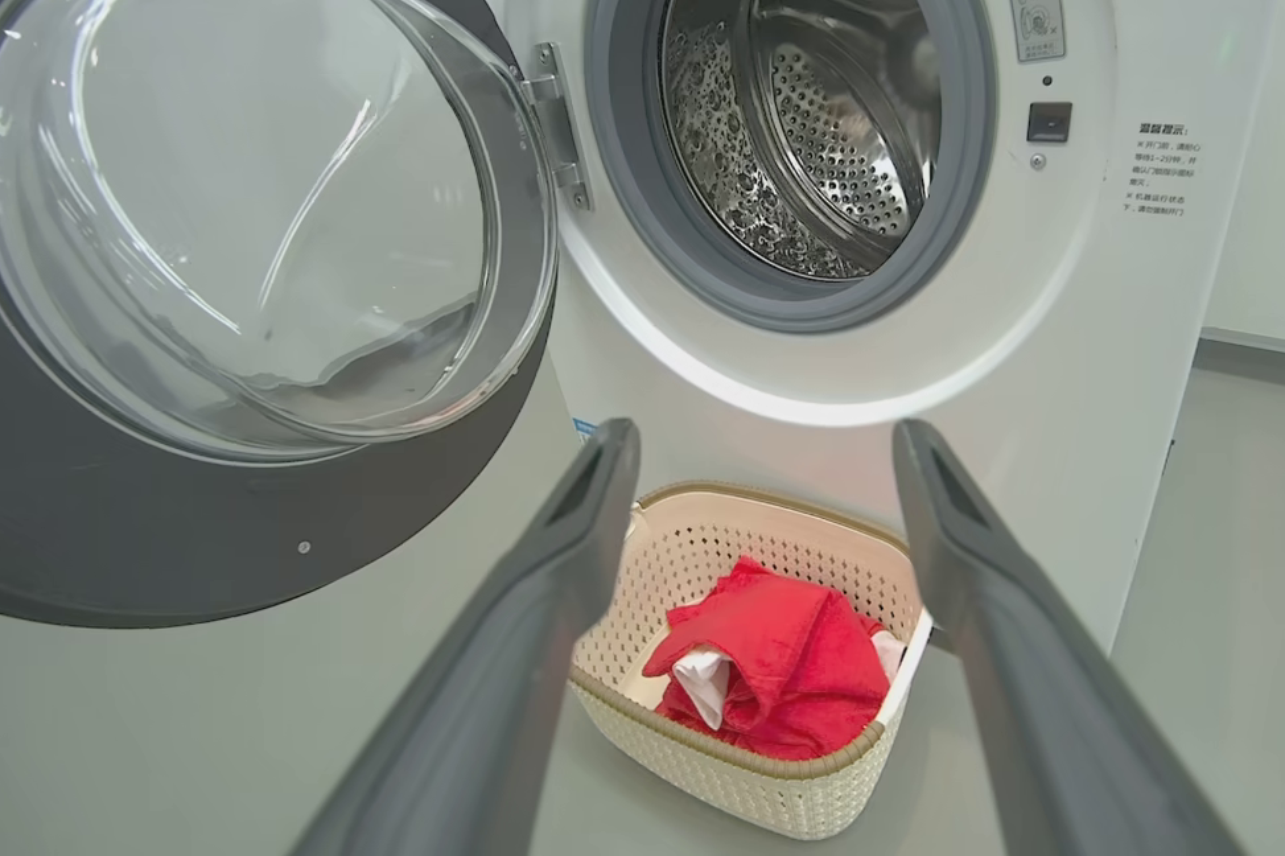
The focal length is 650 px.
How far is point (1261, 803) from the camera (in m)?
0.449
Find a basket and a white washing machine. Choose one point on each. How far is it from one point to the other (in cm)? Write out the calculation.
Basket: at (703, 523), depth ≈ 61.4 cm
White washing machine: at (480, 118), depth ≈ 44.3 cm
Offset across the image ≈ 33.4 cm
Depth offset = 61.4 - 44.3 = 17.1 cm
Straight-line distance = √(offset across the image² + depth offset²) = √(33.4² + 17.1²) = 37.5 cm
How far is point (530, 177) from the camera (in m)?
0.475
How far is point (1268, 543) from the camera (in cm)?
64.8
